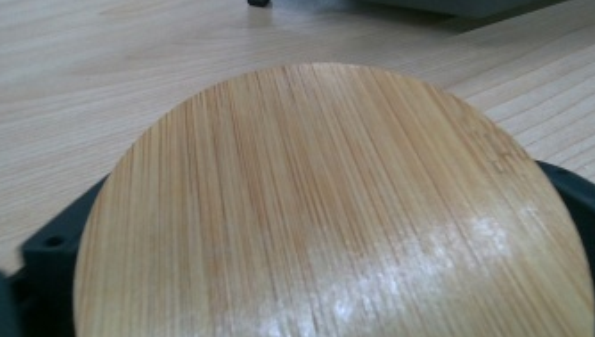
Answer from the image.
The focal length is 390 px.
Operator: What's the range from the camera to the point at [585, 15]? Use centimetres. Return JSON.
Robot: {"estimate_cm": 22.6}
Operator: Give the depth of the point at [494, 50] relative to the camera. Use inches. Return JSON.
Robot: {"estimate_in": 8.2}
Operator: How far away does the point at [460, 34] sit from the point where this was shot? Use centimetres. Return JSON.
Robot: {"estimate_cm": 21.8}
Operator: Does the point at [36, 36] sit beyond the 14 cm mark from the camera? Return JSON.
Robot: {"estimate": true}
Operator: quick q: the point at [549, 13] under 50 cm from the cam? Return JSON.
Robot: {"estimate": true}
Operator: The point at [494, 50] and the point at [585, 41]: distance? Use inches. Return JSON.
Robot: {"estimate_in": 2.1}
